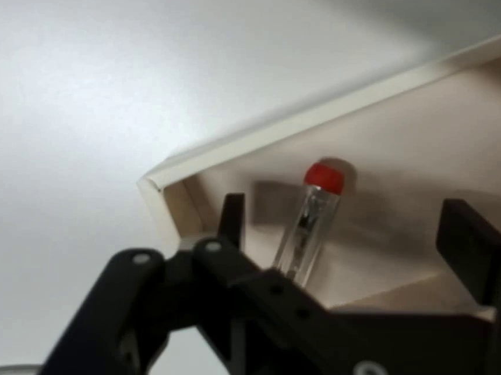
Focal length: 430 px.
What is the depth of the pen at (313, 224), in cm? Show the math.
Real size ≈ 1.4 cm
Edge pixels: (295, 218), (327, 230)
Apparent size = √((327 − 295)² + (230 − 218)²) = 34 px
Distance from the camera = focal length × real size / apparent size = 430 × 1.4 / 34 = 17.7 cm
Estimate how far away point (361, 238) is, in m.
0.187
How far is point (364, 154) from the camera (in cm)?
17.7
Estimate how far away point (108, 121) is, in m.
0.179
